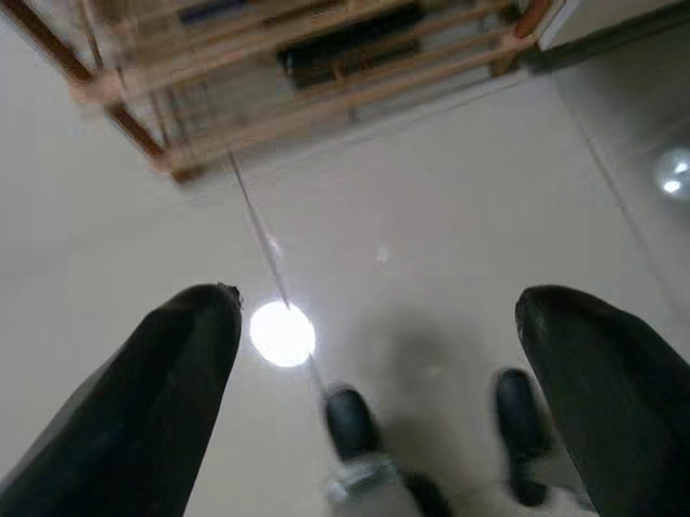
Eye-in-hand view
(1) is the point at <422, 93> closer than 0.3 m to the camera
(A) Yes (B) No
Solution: (B) No
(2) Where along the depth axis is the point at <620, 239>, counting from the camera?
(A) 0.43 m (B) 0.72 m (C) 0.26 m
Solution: (B) 0.72 m
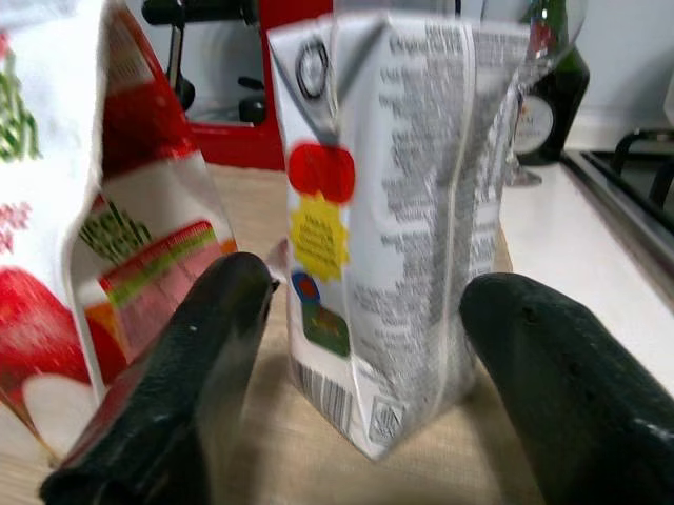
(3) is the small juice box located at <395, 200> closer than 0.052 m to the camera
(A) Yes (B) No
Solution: (B) No
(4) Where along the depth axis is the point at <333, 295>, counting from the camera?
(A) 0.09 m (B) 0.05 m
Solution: (A) 0.09 m
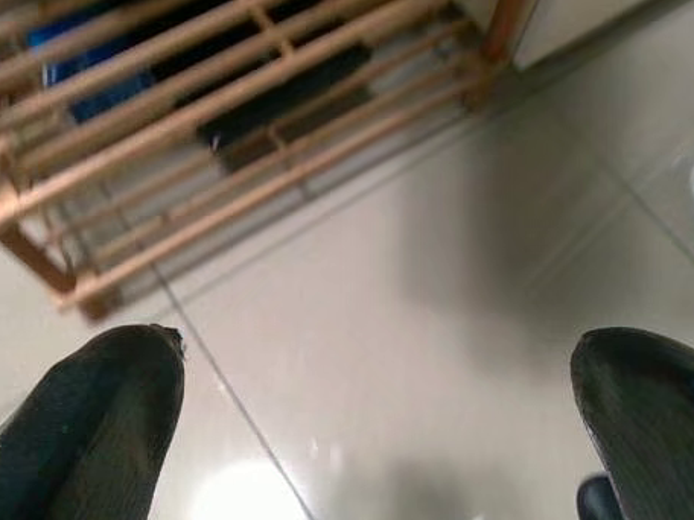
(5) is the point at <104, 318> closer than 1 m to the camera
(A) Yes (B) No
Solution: (A) Yes
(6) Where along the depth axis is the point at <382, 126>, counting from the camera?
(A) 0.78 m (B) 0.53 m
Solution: (A) 0.78 m
